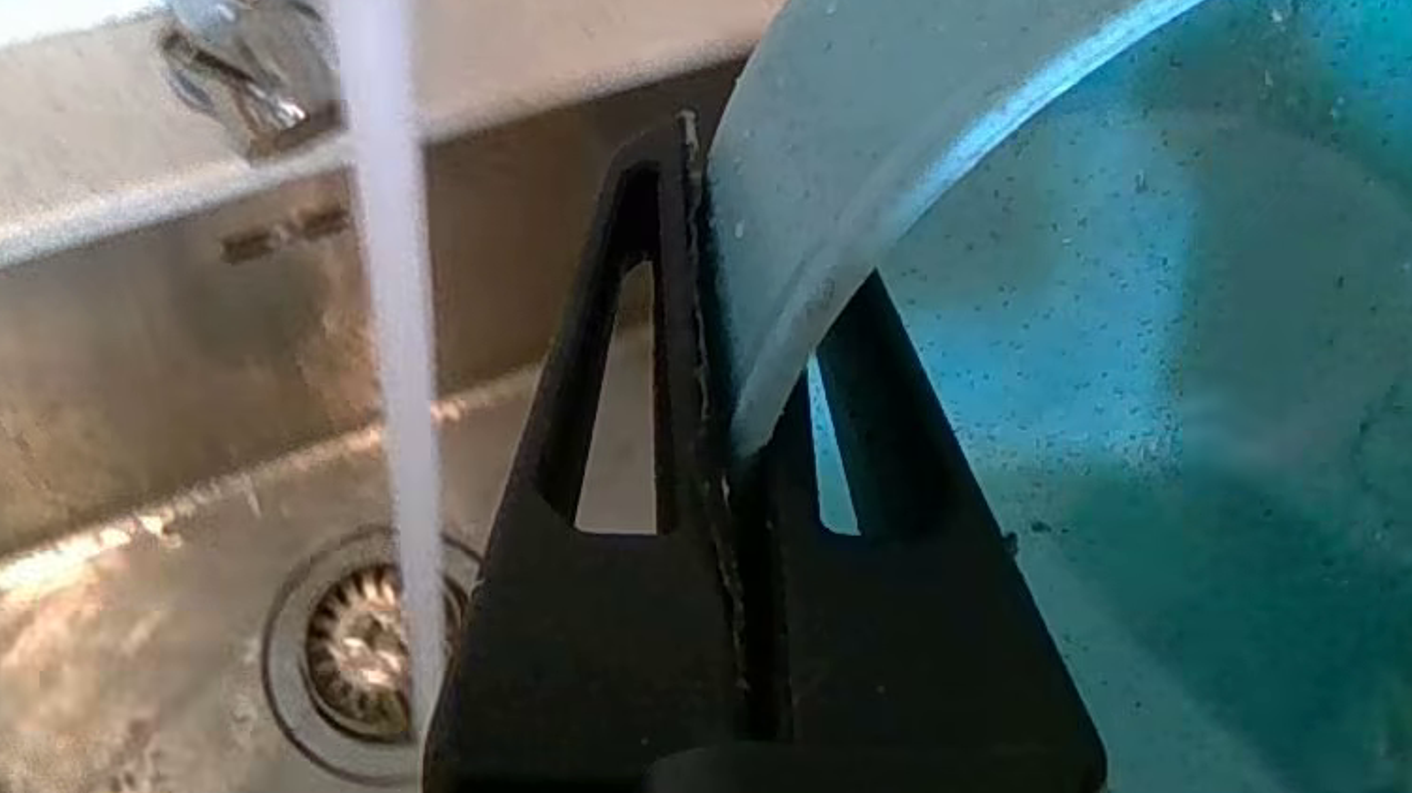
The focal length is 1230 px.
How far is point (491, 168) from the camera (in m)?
0.51
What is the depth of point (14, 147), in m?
0.44
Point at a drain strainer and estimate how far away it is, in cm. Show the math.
Position in the image: (333, 634)
Endpoints: (324, 549), (350, 779)
Size in the image = sqrt((350 - 324)**2 + (779 - 549)**2) = 231 px
True size ~ 10.2 cm
Distance = focal length * true size / size in the image = 1230 * 10.2 / 231 = 54.3 cm
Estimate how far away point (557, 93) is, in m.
0.50
